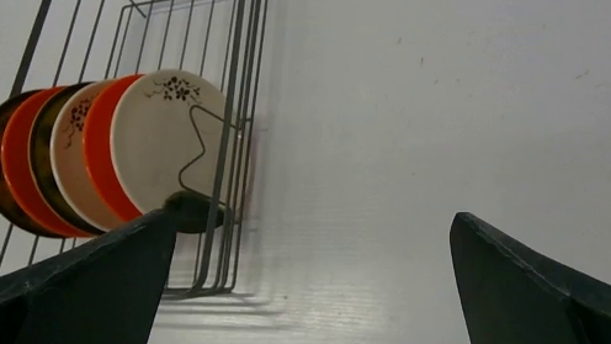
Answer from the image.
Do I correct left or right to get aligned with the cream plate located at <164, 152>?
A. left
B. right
A
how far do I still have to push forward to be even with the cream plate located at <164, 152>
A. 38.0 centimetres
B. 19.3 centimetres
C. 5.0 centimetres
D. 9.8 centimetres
B
